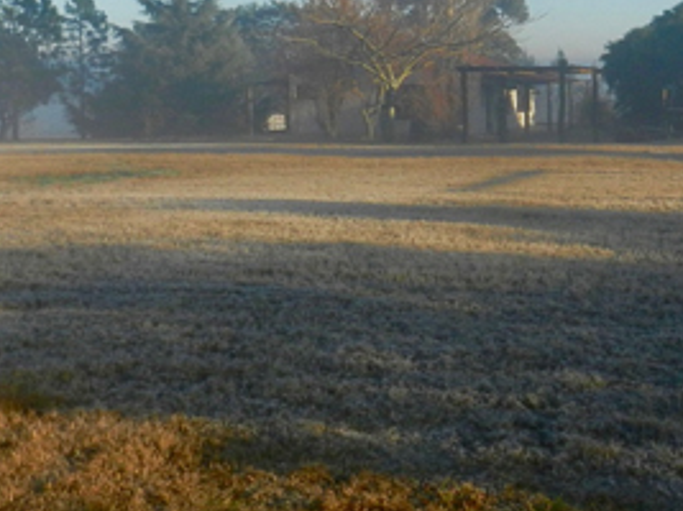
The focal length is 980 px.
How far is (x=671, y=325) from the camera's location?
4238 mm

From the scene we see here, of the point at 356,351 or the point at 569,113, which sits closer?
the point at 356,351

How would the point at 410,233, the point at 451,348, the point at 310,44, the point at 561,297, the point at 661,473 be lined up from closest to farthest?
the point at 661,473
the point at 451,348
the point at 561,297
the point at 410,233
the point at 310,44

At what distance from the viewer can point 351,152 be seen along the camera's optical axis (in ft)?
72.3

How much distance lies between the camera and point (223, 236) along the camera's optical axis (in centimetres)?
758

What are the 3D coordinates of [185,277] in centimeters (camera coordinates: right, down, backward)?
(-86, 11, -584)

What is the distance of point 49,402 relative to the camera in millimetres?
3544

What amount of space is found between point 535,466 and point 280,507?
2.31ft

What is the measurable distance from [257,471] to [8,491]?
24.4 inches

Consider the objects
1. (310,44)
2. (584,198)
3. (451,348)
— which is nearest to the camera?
(451,348)

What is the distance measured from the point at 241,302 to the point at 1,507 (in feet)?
8.22

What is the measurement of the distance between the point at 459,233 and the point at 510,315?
291 centimetres

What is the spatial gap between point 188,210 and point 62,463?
22.2ft

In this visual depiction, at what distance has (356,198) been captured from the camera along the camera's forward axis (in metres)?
10.6

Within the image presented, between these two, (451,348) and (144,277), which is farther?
(144,277)

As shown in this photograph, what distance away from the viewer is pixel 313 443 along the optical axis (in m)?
3.01

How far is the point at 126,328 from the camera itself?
4.62 metres

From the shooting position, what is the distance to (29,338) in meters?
4.48

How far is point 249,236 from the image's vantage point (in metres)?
7.56

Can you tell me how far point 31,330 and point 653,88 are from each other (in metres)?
26.9

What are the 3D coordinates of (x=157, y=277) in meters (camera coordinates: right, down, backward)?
(-1.02, 0.11, -5.86)

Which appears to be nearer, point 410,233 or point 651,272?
point 651,272

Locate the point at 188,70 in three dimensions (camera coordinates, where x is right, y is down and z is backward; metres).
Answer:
(-5.39, -6.70, -36.22)
